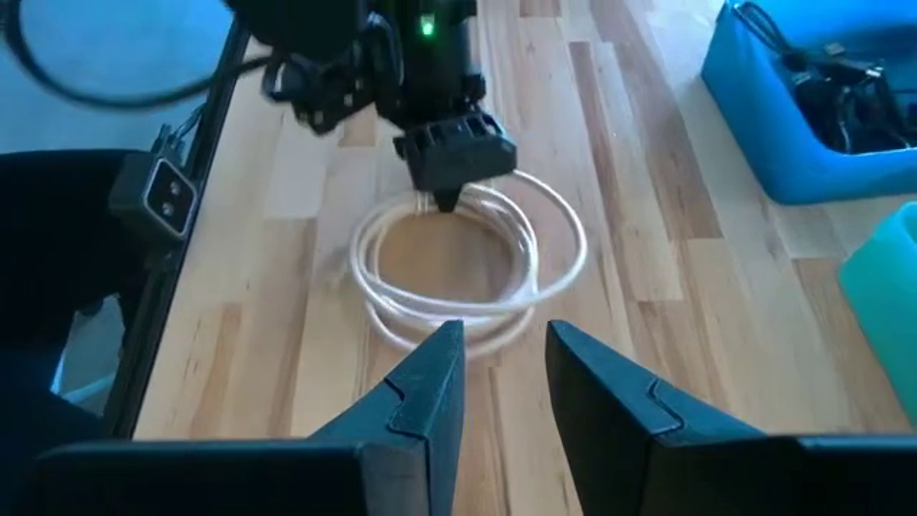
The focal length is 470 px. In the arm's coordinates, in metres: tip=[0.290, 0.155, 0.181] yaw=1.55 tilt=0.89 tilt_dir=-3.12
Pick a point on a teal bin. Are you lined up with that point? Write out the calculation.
Teal bin: pixel (880, 267)
Spot straight below the gripper: (502, 455)
Gap right in the picture ≈ 0.248 m
Gap up in the picture ≈ 0.106 m
Picture right, in the arm's axes = (cos(yaw), sin(yaw)) = (cos(1.55), sin(1.55)) = (0.021, 1.000)
Picture up, in the arm's axes = (-sin(yaw), cos(yaw)) = (-1.000, 0.021)
Move = gap right × picture right + gap up × picture up = 0.248 × (0.021, 1.000) + 0.106 × (-1.000, 0.021) = (-0.101, 0.250) m
New position = tip + move = (0.290, 0.155) + (-0.101, 0.250) = (0.189, 0.405) m
Distance to move = √((-0.101)² + 0.250²) = 0.270 m
Lined up (within 0.02 m)? 0.270 ≥ 0.02, so no
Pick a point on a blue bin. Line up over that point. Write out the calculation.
Blue bin: pixel (807, 174)
Spot straight below the gripper: (502, 455)
Gap right in the picture ≈ 0.226 m
Gap up in the picture ≈ 0.182 m
Picture right, in the arm's axes = (cos(yaw), sin(yaw)) = (cos(1.55), sin(1.55)) = (0.021, 1.000)
Picture up, in the arm's axes = (-sin(yaw), cos(yaw)) = (-1.000, 0.021)
Move = gap right × picture right + gap up × picture up = 0.226 × (0.021, 1.000) + 0.182 × (-1.000, 0.021) = (-0.177, 0.230) m
New position = tip + move = (0.290, 0.155) + (-0.177, 0.230) = (0.113, 0.385) m
Distance to move = √((-0.177)² + 0.230²) = 0.290 m
Lined up before the move (within 0.02 m)? 0.290 ≥ 0.02, so no
